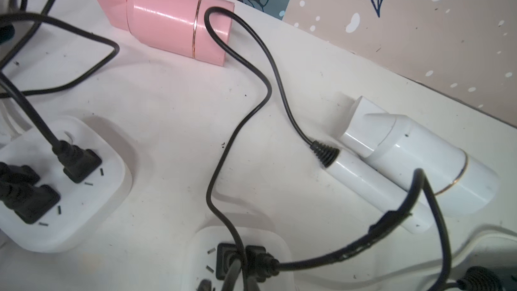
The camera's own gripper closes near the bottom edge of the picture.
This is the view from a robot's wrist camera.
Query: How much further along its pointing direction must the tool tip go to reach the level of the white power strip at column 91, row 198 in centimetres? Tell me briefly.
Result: About 8.7 cm, forward only.
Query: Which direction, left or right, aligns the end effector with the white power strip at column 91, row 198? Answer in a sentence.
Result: I'd say left.
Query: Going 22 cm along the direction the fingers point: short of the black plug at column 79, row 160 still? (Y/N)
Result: N.
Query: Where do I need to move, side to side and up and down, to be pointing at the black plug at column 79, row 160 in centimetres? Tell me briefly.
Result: Roughly 12.0 cm left and 1.7 cm up.
